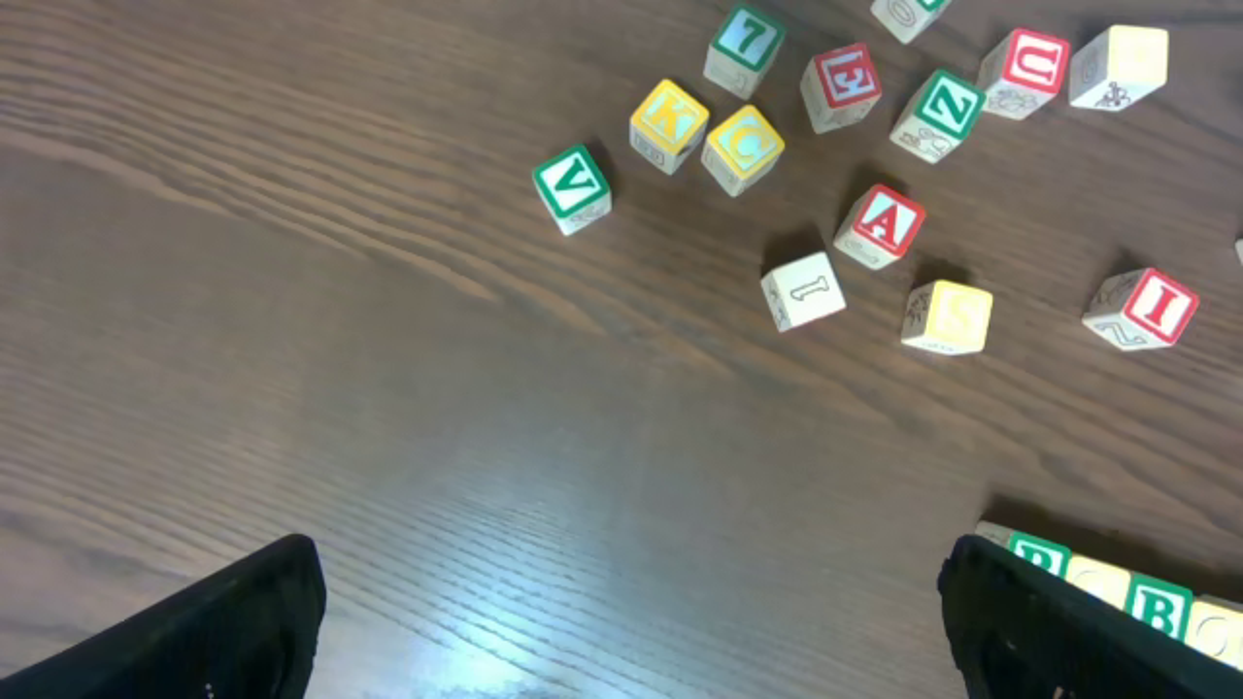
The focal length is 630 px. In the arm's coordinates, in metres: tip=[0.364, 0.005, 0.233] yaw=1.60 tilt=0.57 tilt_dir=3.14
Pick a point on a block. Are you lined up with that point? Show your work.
Block: at (1141, 309)
Going straight down, the gripper lands at: (614, 464)
Error right in the picture ≈ 0.260 m
Error up in the picture ≈ 0.079 m
Picture right, in the arm's axes = (cos(yaw), sin(yaw)) = (cos(1.60), sin(1.60)) = (-0.029, 1.000)
Picture up, in the arm's axes = (-sin(yaw), cos(yaw)) = (-1.000, -0.029)
Move = error right × picture right + error up × picture up = 0.260 × (-0.029, 1.000) + 0.079 × (-1.000, -0.029) = (-0.087, 0.258) m
Target = tip + move = (0.364, 0.005) + (-0.087, 0.258) = (0.277, 0.263) m
Distance to move = √((-0.087)² + 0.258²) = 0.272 m
Lined up (within 0.02 m)? 0.272 ≥ 0.02, so no
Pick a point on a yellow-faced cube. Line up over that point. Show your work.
Yellow-faced cube: at (946, 307)
Going straight down, the gripper lands at: (614, 464)
Error right in the picture ≈ 0.163 m
Error up in the picture ≈ 0.079 m
Picture right, in the arm's axes = (cos(yaw), sin(yaw)) = (cos(1.60), sin(1.60)) = (-0.029, 1.000)
Picture up, in the arm's axes = (-sin(yaw), cos(yaw)) = (-1.000, -0.029)
Move = error right × picture right + error up × picture up = 0.163 × (-0.029, 1.000) + 0.079 × (-1.000, -0.029) = (-0.084, 0.161) m
Target = tip + move = (0.364, 0.005) + (-0.084, 0.161) = (0.280, 0.166) m
Distance to move = √((-0.084)² + 0.161²) = 0.182 m
Lined up before moving (within 0.02 m)? 0.182 ≥ 0.02, so no
